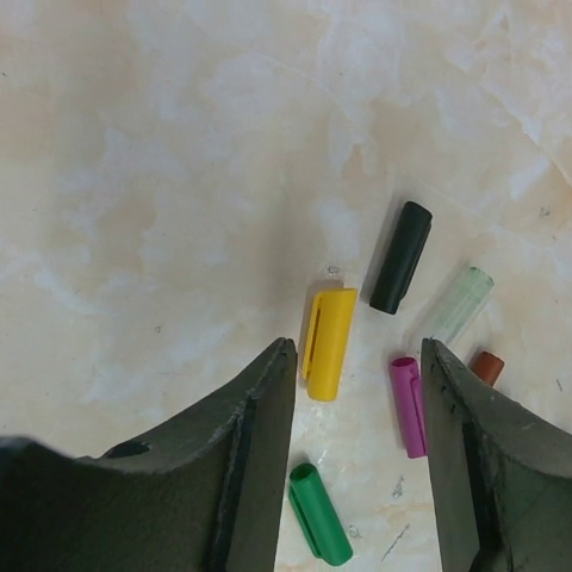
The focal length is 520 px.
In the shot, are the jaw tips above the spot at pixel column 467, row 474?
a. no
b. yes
b

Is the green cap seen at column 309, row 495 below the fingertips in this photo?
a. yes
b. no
a

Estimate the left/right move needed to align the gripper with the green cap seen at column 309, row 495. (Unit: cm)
left 1.8 centimetres

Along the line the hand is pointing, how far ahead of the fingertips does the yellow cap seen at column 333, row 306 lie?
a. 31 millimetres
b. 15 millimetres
a

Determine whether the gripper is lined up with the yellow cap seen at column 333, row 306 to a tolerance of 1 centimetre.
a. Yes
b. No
b

